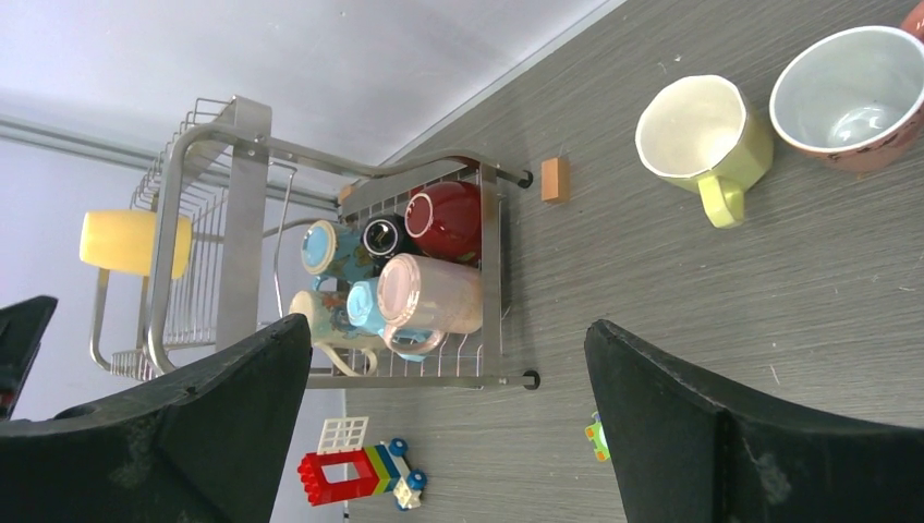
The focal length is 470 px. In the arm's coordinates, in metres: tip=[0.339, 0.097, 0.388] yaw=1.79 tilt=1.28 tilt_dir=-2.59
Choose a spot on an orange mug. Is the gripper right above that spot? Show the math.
Orange mug: pixel (848, 89)
Where the gripper would land: (781, 362)
Error right in the picture ~ 0.086 m
Error up in the picture ~ 0.197 m
Picture right, in the arm's axes = (cos(yaw), sin(yaw)) = (cos(1.79), sin(1.79)) = (-0.217, 0.976)
Picture up, in the arm's axes = (-sin(yaw), cos(yaw)) = (-0.976, -0.217)
Move = error right * picture right + error up * picture up = 0.086 * (-0.217, 0.976) + 0.197 * (-0.976, -0.217) = (-0.211, 0.041) m
Target = tip + move = (0.339, 0.097) + (-0.211, 0.041) = (0.128, 0.138) m
Length of the move = sqrt((-0.211)**2 + 0.041**2) = 0.215 m
Lined up (within 0.02 m)? 0.215 >= 0.02, so no
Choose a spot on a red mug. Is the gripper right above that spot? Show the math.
Red mug: pixel (444, 207)
Where the gripper would land: (781, 362)
Error right in the picture ~ -0.297 m
Error up in the picture ~ 0.196 m
Picture right, in the arm's axes = (cos(yaw), sin(yaw)) = (cos(1.79), sin(1.79)) = (-0.217, 0.976)
Picture up, in the arm's axes = (-sin(yaw), cos(yaw)) = (-0.976, -0.217)
Move = error right * picture right + error up * picture up = -0.297 * (-0.217, 0.976) + 0.196 * (-0.976, -0.217) = (-0.127, -0.332) m
Target = tip + move = (0.339, 0.097) + (-0.127, -0.332) = (0.212, -0.235) m
Length of the move = sqrt((-0.127)**2 + (-0.332)**2) = 0.355 m
Lined up (within 0.02 m)? 0.355 >= 0.02, so no
